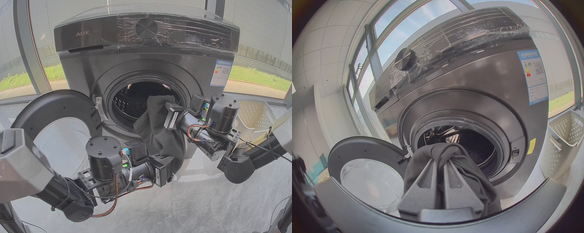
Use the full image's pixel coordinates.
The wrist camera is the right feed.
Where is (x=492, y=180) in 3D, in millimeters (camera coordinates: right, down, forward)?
(214, 251, 214)

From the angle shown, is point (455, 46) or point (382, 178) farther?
point (382, 178)

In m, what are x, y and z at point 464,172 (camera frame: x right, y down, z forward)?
(0.029, 0.062, 0.074)

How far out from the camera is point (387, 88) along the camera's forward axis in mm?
212

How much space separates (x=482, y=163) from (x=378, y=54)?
6.534 ft

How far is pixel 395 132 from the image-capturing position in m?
0.30

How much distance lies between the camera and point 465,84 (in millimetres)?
145

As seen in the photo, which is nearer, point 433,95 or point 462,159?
point 462,159

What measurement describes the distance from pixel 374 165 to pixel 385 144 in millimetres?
102

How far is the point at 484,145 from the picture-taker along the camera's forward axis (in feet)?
1.31

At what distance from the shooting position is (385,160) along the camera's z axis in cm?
24.9

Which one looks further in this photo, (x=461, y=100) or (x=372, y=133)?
(x=372, y=133)

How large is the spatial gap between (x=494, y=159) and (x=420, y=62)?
380 millimetres

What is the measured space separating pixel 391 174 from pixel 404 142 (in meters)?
0.15

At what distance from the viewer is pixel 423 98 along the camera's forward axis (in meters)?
0.19

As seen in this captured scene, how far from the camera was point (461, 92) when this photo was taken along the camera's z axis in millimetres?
154

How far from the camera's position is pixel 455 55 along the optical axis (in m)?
0.12
